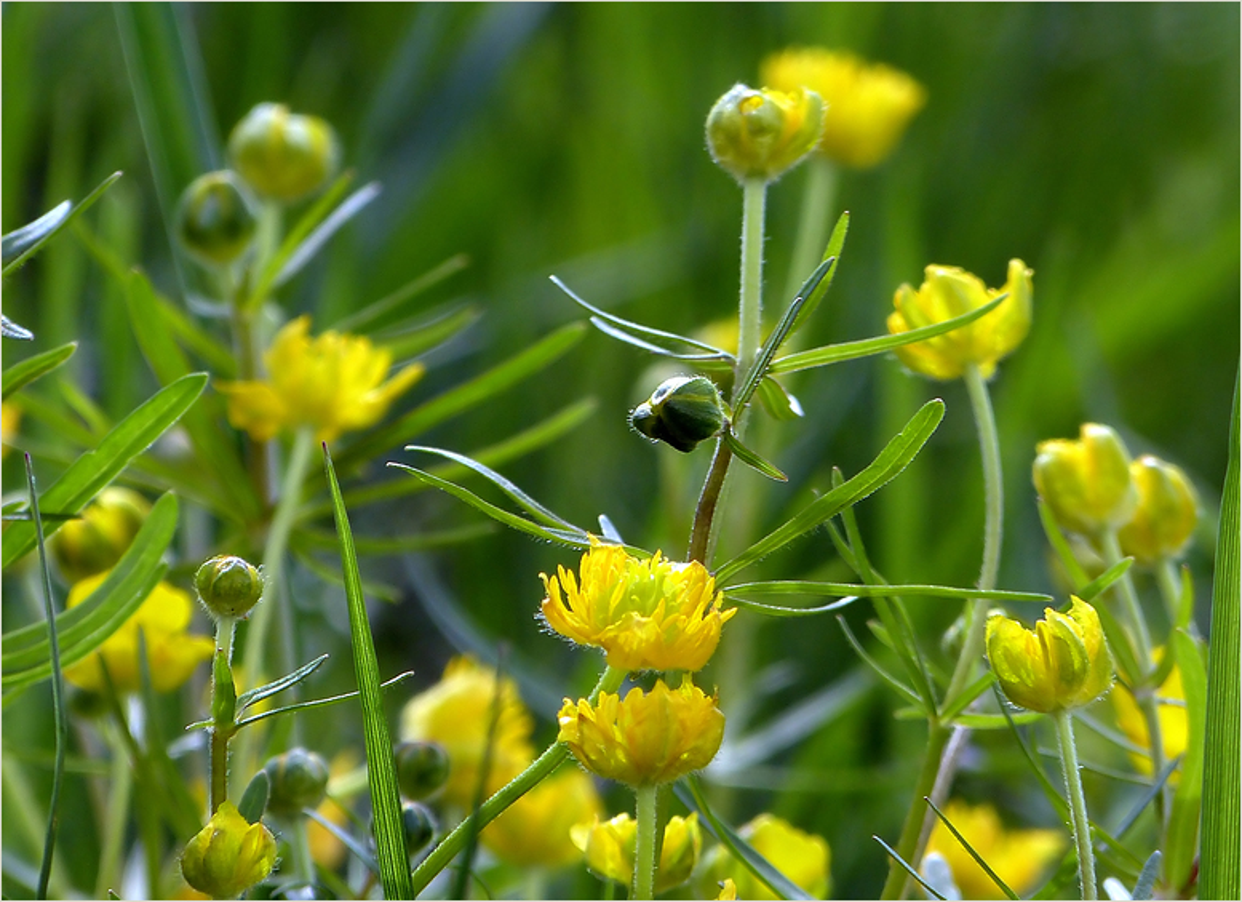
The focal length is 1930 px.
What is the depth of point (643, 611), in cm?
15.5
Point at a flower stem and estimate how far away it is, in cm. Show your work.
Pixel: (1076, 805)
Opposite edges: (1062, 712), (1092, 899)
Span in the image = √((1092 - 1062)² + (899 - 712)²) = 189 px
Real span ≈ 1.6 cm
Depth = focal length · real span / span in the image = 1930 · 1.6 / 189 = 16.3 cm
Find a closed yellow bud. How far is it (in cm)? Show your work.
Pixel: (1050, 659)
Opposite edges: (988, 658), (1111, 659)
Span in the image = √((1111 - 988)² + (659 - 658)²) = 123 px
Real span ≈ 1.1 cm
Depth = focal length · real span / span in the image = 1930 · 1.1 / 123 = 17.3 cm
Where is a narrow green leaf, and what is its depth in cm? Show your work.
Pixel: (371, 715)
Opposite edges: (326, 447), (400, 898)
Span in the image = √((400 - 326)² + (898 - 447)²) = 457 px
Real span ≈ 3.8 cm
Depth = focal length · real span / span in the image = 1930 · 3.8 / 457 = 16.0 cm
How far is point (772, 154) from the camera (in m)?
0.183
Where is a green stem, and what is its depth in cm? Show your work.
Pixel: (505, 795)
Opposite edges: (414, 894), (624, 670)
Span in the image = √((624 - 414)² + (894 - 670)²) = 307 px
Real span ≈ 2.5 cm
Depth = focal length · real span / span in the image = 1930 · 2.5 / 307 = 15.7 cm
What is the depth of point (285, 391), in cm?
23.3
